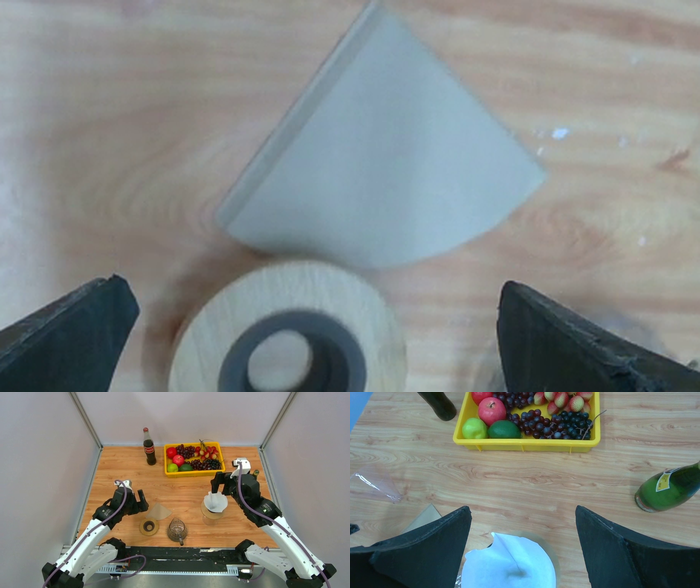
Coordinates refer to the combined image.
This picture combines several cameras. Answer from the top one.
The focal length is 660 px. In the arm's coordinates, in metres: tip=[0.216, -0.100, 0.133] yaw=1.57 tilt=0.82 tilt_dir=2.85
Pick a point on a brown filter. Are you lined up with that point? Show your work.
Brown filter: pixel (390, 154)
Spot straight below the gripper: (215, 219)
Error right in the picture ≈ 0.076 m
Error up in the picture ≈ 0.027 m
Picture right, in the arm's axes = (cos(yaw), sin(yaw)) = (cos(1.57), sin(1.57)) = (0.001, 1.000)
Picture up, in the arm's axes = (-sin(yaw), cos(yaw)) = (-1.000, 0.001)
Move = error right × picture right + error up × picture up = 0.076 × (0.001, 1.000) + 0.027 × (-1.000, 0.001) = (-0.027, 0.076) m
Target = tip + move = (0.216, -0.100) + (-0.027, 0.076) = (0.189, -0.024) m
Length of the move = √((-0.027)² + 0.076²) = 0.081 m
Lined up (within 0.02 m)? 0.081 ≥ 0.02, so no
